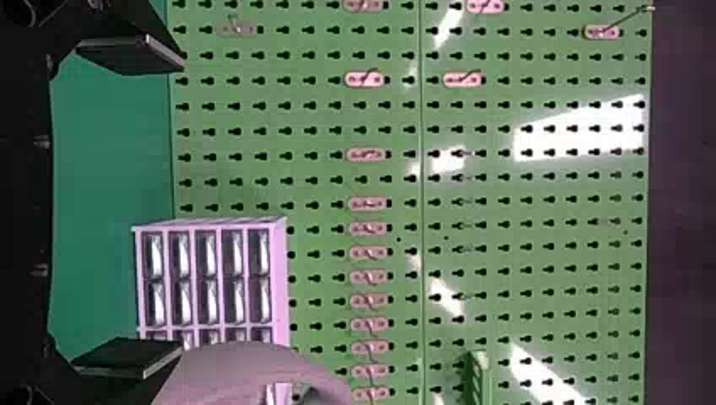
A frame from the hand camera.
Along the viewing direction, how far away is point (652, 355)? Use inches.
The estimated depth of point (652, 355) from the camera is 34.6 inches.
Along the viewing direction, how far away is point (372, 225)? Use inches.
The estimated depth of point (372, 225) from the camera is 29.4 inches.
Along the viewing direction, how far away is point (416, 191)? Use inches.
The estimated depth of point (416, 191) from the camera is 29.5 inches.
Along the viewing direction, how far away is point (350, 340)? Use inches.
The estimated depth of point (350, 340) from the camera is 29.7 inches.
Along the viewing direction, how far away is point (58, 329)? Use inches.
The estimated depth of point (58, 329) from the camera is 16.7 inches.
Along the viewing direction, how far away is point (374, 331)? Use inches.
The estimated depth of point (374, 331) from the camera is 29.8 inches.
